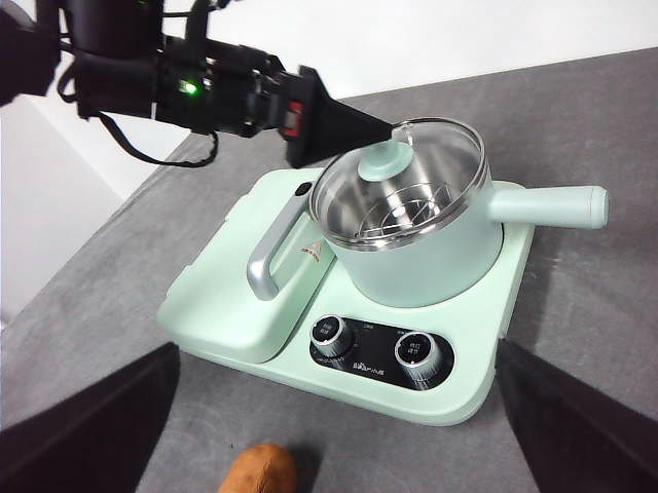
To line the gripper up with the orange-brown potato located at <263, 469>, it should move six centimetres left and twenty-three centimetres down.
The lateral move that lines the hand up with the lid located at <385, 194> is four centimetres right.
For the fingertips to be even with the lid located at <385, 194>, the arm must advance twenty-nine centimetres.
From the fingertips, the distance to the curved steel handle located at <263, 287> comes to thirty-two centimetres.
Projected onto the approach axis, the distance from the fingertips to the orange-brown potato located at <263, 469> comes to eighteen centimetres.
